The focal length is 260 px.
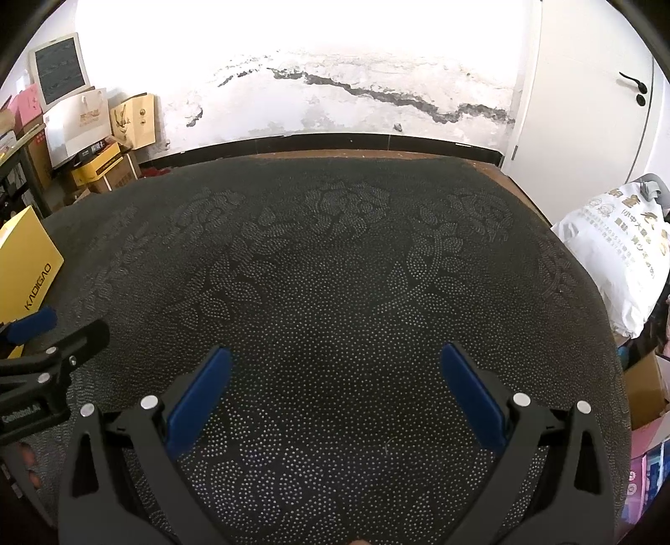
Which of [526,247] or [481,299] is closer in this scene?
[481,299]

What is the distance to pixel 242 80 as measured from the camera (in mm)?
1037

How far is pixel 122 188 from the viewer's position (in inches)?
13.02

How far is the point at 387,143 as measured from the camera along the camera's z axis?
54.15 inches

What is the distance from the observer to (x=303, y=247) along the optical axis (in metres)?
0.22

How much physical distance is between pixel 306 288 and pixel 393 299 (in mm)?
65

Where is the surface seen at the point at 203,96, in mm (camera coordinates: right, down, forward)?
(-764, -1026, 1064)

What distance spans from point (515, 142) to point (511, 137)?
0.07m

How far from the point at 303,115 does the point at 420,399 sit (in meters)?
1.49

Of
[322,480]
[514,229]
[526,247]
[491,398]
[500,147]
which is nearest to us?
[491,398]

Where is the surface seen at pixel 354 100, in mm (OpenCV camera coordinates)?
(103, -965, 1186)

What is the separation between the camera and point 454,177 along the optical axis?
1.048ft

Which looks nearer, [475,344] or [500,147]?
[475,344]

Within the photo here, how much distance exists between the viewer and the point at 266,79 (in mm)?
1053

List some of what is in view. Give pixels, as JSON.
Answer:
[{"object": "white printed bag", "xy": [616, 252]}, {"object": "white door", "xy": [595, 97]}]

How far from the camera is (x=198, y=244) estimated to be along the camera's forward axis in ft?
0.74

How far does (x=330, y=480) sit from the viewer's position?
0.11 m

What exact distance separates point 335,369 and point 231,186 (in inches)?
10.15
